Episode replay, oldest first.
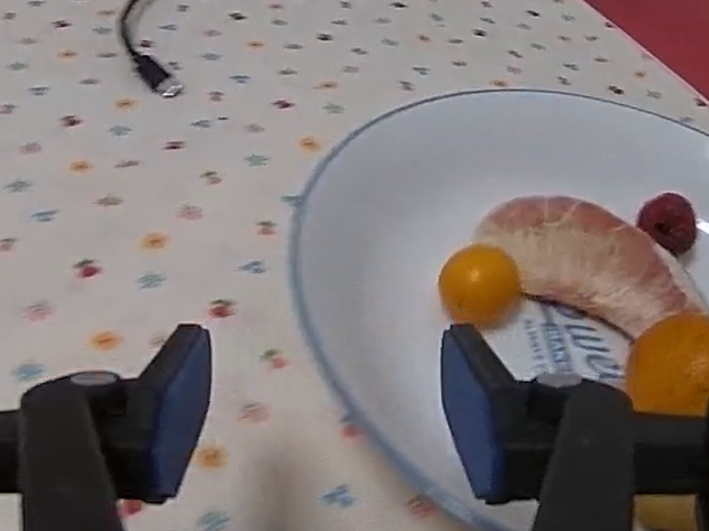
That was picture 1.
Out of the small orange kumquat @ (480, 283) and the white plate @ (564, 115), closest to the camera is the small orange kumquat.
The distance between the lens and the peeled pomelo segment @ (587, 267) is 261 mm.
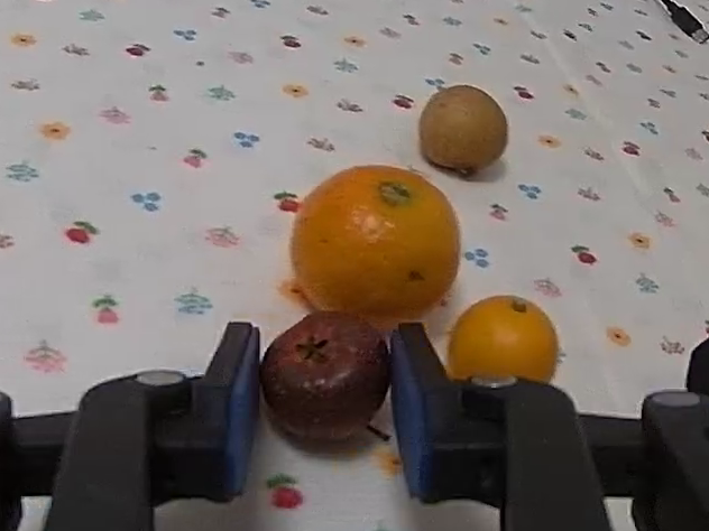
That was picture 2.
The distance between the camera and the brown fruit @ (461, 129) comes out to 246 mm.
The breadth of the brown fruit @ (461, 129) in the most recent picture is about 28 mm.
